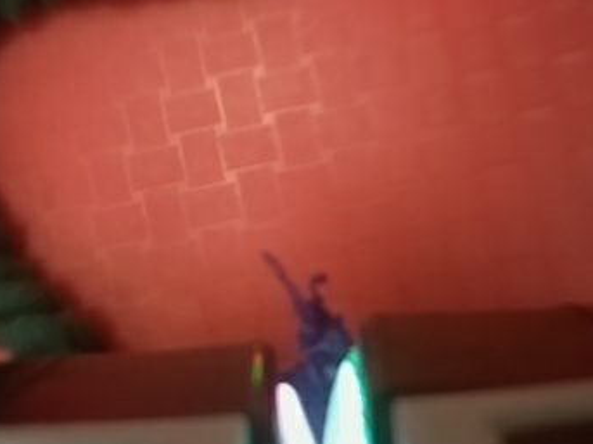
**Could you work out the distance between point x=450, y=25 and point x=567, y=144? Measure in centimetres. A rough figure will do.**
3

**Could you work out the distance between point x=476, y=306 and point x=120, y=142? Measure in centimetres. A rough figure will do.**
7

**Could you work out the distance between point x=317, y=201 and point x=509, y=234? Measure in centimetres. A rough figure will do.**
3

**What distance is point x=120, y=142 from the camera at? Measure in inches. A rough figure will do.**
4

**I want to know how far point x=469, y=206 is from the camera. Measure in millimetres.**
96

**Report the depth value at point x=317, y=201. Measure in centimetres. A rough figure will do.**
10

